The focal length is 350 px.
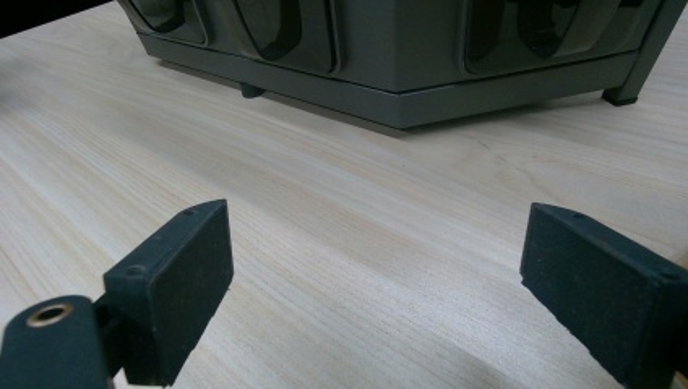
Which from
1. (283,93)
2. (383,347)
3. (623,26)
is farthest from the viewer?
(283,93)

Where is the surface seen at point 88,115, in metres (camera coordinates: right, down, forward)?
(-0.165, -0.051, 0.226)

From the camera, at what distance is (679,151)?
14.2 centimetres

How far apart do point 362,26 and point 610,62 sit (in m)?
0.110

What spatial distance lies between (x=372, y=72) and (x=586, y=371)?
122 millimetres

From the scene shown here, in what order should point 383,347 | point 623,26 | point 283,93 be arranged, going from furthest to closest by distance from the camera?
point 283,93 > point 623,26 > point 383,347

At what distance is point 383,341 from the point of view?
99 millimetres

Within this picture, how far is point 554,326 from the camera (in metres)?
0.097

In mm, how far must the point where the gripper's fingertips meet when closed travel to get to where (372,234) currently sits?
18

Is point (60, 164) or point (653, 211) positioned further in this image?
point (60, 164)

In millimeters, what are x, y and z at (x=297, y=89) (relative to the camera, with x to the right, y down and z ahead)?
(-24, -54, 184)

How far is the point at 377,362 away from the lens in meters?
0.096

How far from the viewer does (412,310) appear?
0.345 ft

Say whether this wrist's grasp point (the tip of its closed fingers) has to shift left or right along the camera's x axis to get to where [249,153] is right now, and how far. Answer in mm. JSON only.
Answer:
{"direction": "left", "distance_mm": 55}

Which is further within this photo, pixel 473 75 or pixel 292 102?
pixel 292 102

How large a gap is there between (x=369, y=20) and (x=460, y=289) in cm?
10.1

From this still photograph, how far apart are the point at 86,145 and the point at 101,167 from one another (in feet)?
0.106

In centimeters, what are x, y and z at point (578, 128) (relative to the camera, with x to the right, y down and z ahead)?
(10.7, -3.0, 15.9)

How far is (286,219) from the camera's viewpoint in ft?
0.453

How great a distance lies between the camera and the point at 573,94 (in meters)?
0.162

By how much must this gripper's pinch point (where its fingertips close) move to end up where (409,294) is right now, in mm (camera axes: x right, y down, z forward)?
(12, 24, -3)

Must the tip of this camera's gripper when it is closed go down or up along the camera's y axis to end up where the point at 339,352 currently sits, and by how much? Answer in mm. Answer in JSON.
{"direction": "down", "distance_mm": 38}

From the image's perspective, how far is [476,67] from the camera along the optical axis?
0.140 meters

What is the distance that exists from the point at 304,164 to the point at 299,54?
5.0 cm

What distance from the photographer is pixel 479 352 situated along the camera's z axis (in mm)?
95

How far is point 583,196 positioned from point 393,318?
3.40 inches
